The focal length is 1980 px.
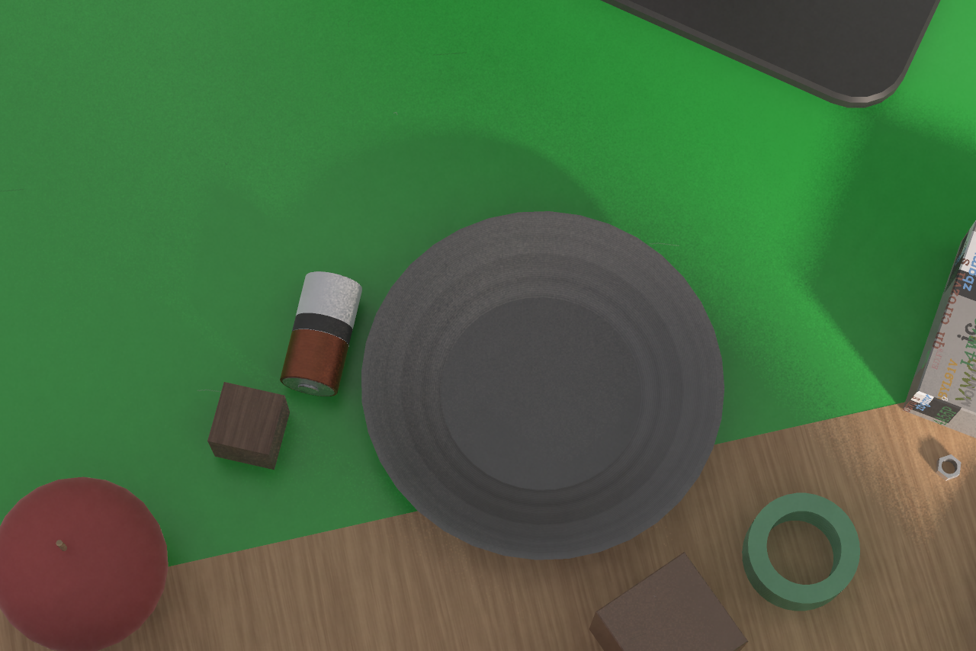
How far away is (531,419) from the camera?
0.875 m

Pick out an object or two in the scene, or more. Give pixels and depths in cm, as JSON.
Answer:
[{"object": "battery", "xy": [321, 334], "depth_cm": 86.3}, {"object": "block", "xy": [248, 425], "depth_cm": 84.8}]

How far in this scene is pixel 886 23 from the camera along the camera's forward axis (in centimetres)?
93.1

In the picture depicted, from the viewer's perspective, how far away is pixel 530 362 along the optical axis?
883 mm

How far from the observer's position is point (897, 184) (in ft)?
3.006

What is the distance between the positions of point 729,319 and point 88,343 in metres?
0.289

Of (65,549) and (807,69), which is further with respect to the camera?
(807,69)

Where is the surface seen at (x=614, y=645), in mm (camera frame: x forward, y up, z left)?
(813, -132, -52)

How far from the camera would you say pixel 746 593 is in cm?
85.6

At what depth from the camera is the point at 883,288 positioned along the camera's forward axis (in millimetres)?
900

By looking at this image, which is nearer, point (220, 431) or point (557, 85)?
point (220, 431)

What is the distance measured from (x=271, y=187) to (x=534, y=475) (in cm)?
18.2

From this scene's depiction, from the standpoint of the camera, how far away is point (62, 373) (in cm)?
88.3

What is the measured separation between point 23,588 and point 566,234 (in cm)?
28.2

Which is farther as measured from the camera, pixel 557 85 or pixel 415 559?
pixel 557 85

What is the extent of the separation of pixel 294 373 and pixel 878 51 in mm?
314

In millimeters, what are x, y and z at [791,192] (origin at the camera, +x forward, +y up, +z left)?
(914, 62, -140)

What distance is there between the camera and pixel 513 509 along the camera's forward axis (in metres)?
0.856
